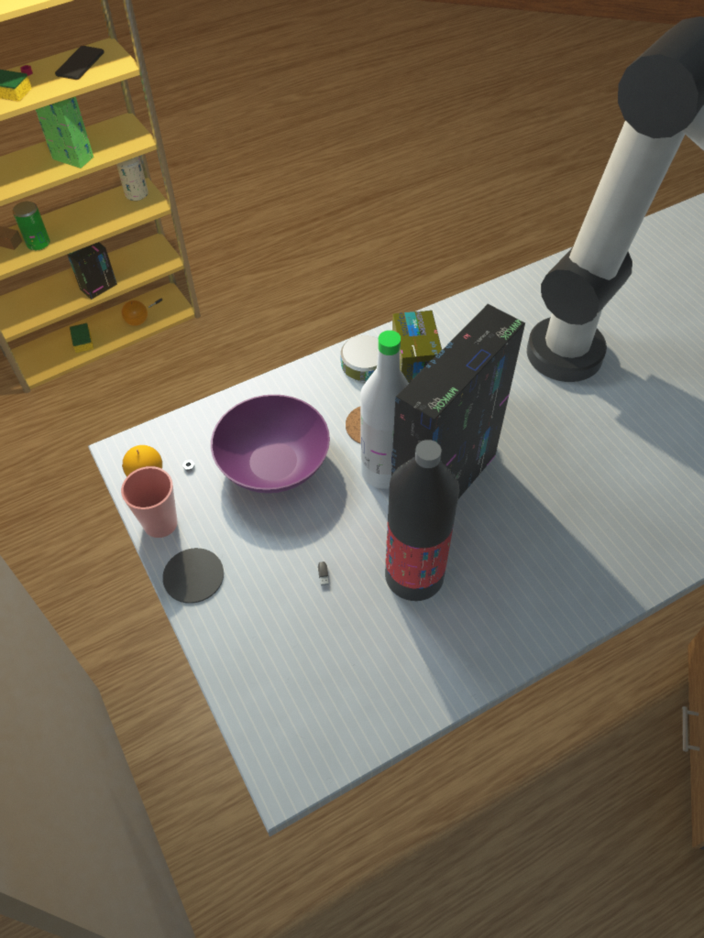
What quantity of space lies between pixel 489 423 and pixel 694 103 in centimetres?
48.3

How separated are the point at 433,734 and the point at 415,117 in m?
2.96

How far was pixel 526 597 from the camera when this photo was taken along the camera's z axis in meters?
1.20

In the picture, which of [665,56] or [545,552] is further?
[545,552]

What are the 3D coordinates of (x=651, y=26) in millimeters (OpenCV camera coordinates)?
(1390, -2059, 3835)

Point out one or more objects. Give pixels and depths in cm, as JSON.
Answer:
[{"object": "bottle", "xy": [380, 411], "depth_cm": 116.0}, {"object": "box", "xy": [461, 397], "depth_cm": 104.5}]

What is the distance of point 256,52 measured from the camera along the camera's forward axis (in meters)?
3.73

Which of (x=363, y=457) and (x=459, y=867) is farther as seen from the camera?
(x=459, y=867)

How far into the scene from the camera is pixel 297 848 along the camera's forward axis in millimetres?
1819

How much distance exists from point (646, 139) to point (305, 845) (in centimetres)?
154.4

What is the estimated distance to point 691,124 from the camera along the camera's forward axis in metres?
1.02

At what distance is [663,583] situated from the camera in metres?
1.21

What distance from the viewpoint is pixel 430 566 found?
1119mm

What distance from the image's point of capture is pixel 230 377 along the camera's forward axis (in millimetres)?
2612

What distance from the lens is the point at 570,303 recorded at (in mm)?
1311

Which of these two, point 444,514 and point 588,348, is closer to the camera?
point 444,514

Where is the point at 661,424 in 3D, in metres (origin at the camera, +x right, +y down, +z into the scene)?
(0.518, -0.074, 1.383)

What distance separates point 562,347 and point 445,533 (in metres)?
0.51
